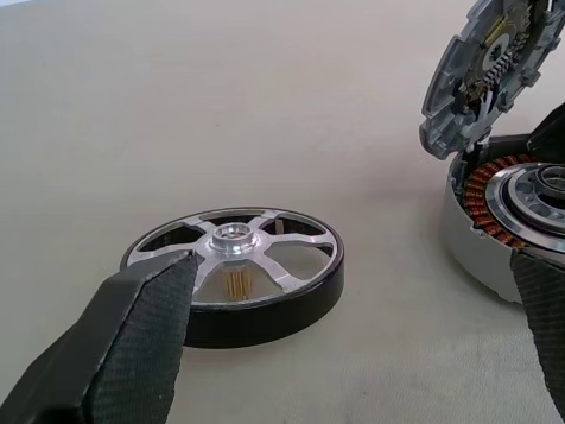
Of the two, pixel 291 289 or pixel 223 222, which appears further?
pixel 223 222

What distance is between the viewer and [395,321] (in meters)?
0.18

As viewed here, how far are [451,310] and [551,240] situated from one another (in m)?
0.05

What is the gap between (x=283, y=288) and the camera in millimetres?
156

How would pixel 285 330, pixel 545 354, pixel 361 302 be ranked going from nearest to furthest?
1. pixel 545 354
2. pixel 285 330
3. pixel 361 302

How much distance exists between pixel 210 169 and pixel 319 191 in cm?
6.6

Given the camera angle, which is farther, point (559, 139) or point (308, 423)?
point (559, 139)

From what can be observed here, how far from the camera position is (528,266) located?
0.09 meters

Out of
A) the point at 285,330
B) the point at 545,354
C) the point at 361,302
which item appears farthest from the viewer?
the point at 361,302

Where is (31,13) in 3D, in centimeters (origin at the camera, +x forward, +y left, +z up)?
(52.8, 28.0, 22.2)

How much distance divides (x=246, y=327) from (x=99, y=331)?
0.09 metres

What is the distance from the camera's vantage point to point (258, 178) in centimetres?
25.8

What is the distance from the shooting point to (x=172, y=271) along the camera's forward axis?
0.09 metres

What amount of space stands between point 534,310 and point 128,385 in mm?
78

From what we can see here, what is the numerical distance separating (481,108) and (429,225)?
0.06 m

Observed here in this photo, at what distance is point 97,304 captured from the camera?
2.85 inches

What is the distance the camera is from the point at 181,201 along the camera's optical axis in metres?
0.25

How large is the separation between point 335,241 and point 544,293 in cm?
10.2

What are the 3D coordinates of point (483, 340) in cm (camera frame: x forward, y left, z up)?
(17.4, -7.8, -5.0)

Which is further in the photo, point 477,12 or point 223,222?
point 223,222

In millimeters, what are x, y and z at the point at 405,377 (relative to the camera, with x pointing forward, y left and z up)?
(164, -45, -60)

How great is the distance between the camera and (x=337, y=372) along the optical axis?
16.7cm

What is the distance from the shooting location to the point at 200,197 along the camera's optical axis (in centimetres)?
24.8
